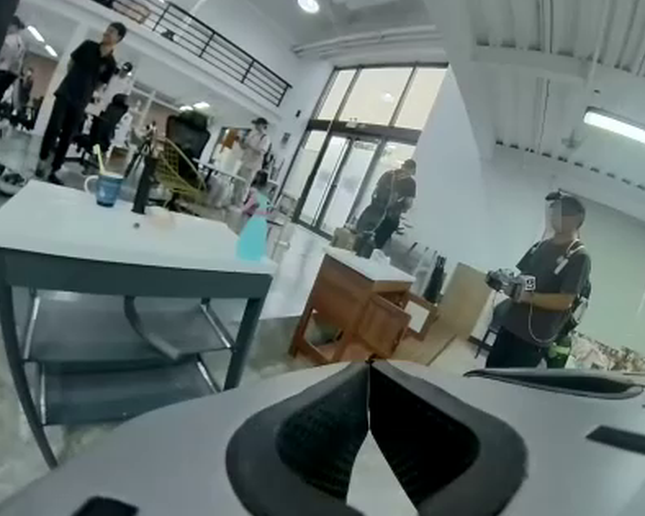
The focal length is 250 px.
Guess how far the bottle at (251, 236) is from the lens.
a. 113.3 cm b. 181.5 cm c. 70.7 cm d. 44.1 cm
c
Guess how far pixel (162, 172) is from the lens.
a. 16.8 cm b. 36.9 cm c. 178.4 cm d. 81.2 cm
c
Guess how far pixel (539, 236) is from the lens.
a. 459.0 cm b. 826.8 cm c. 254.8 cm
c
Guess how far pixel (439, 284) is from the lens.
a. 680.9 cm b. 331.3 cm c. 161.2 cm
b
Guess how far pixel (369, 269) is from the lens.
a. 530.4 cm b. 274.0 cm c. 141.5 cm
c
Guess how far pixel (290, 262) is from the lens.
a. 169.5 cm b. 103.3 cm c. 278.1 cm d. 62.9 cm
c
